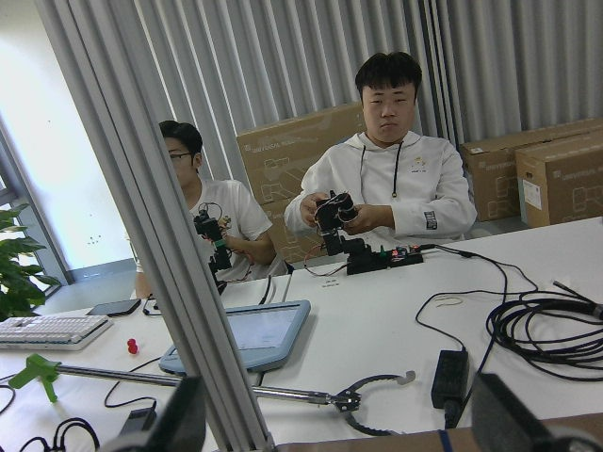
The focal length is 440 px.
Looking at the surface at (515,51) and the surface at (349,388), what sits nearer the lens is the surface at (349,388).
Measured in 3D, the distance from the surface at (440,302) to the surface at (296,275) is 426mm.
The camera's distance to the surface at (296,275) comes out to 1209mm.
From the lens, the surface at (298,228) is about 1601mm away.
